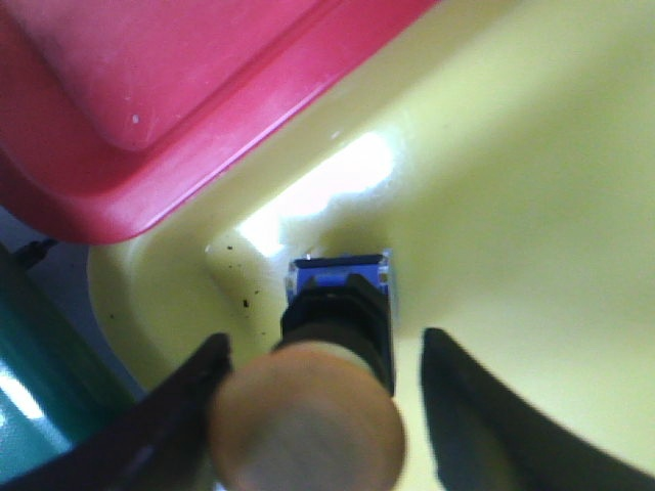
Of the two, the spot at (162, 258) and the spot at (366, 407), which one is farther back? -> the spot at (162, 258)
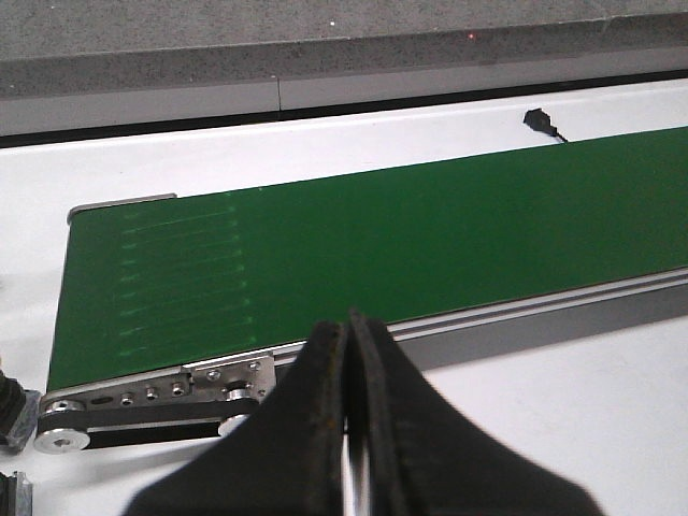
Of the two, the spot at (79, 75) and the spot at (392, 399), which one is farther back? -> the spot at (79, 75)
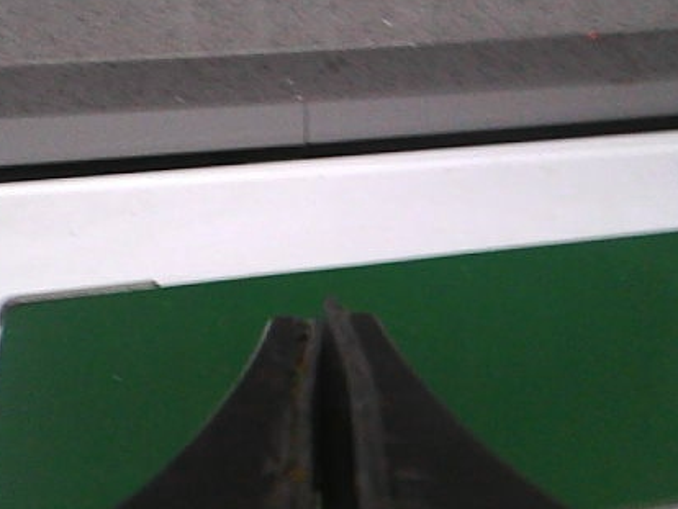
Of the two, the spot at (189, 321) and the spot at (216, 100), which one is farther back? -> the spot at (216, 100)
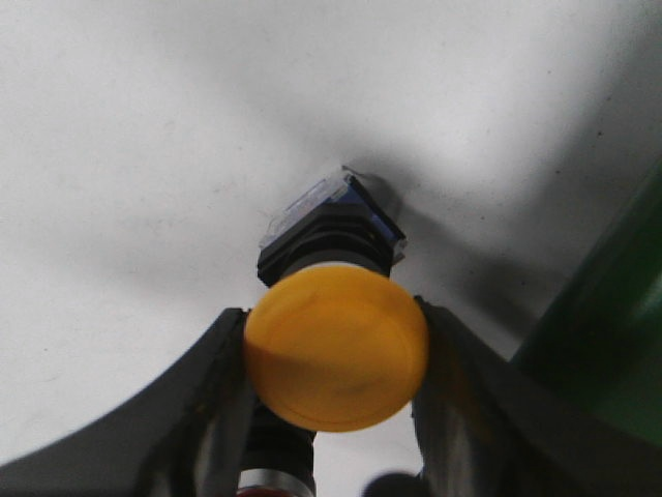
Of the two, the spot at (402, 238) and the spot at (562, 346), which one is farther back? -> the spot at (402, 238)
